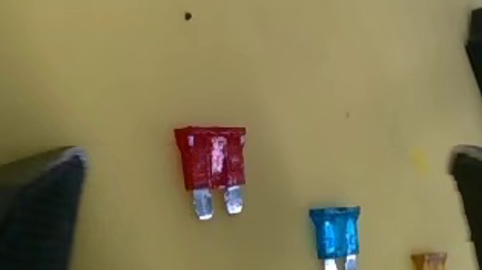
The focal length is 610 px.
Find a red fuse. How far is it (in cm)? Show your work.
Pixel: (214, 166)
Edge pixels: (210, 128), (210, 217)
Size in the image = 217 - 128 = 89 px
Real size ≈ 1.9 cm
Depth = focal length · real size / size in the image = 610 · 1.9 / 89 = 13.0 cm
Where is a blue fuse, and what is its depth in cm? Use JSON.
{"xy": [336, 224], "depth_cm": 15.7}
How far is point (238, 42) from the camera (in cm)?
15.3
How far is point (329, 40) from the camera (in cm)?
18.9
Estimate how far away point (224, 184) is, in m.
0.130
